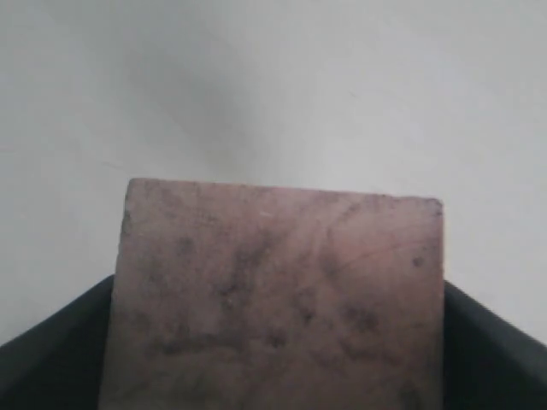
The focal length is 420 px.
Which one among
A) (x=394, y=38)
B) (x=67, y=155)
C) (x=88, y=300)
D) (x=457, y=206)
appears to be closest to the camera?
(x=88, y=300)

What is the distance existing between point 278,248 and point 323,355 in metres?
0.027

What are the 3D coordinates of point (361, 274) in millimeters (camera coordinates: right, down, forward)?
(22, 21, 102)

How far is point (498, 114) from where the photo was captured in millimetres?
267

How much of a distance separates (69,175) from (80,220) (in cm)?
4.2

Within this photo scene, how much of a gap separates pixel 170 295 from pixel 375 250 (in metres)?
0.051

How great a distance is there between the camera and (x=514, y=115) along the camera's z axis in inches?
10.39

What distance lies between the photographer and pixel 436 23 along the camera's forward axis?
296 mm

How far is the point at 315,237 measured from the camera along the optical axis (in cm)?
10.4

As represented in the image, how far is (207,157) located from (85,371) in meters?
0.234

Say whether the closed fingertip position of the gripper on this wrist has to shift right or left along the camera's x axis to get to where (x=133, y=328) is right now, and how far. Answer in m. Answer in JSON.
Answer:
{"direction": "left", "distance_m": 0.034}

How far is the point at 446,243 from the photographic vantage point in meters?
0.254

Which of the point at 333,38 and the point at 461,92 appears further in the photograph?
the point at 333,38

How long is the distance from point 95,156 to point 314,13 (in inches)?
8.20

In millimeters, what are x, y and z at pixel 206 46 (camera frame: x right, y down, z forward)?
(-54, -116, 345)

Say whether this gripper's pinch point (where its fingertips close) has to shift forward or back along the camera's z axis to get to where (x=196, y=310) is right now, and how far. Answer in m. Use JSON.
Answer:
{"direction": "back", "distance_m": 0.019}

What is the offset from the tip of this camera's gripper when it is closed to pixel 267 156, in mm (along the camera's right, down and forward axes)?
(-5, -56, 183)

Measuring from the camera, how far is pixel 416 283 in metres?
0.101

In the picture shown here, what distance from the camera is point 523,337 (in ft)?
0.280

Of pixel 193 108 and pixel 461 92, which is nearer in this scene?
pixel 461 92

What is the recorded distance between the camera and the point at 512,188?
0.830ft

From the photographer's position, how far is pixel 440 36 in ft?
0.960

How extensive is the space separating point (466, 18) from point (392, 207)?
245mm

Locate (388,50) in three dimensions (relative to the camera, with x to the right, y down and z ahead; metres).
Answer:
(0.082, -0.097, 0.300)

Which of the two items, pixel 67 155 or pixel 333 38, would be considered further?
pixel 67 155

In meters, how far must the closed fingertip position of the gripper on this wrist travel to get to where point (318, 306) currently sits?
0.022

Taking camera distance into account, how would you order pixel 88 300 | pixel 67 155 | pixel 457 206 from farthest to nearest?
pixel 67 155, pixel 457 206, pixel 88 300
